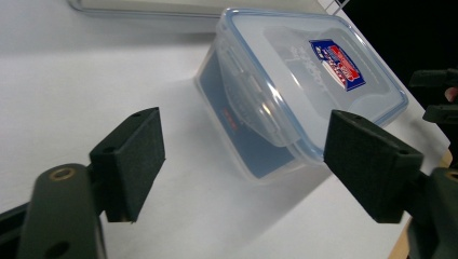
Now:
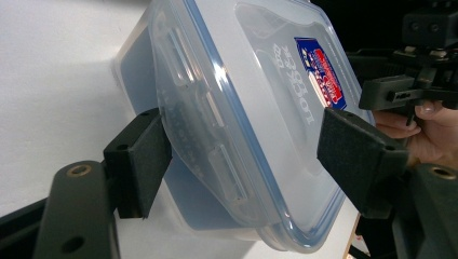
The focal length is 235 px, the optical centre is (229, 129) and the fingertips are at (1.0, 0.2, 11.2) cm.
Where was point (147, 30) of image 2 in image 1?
[215, 52]
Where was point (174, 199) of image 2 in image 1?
[238, 152]
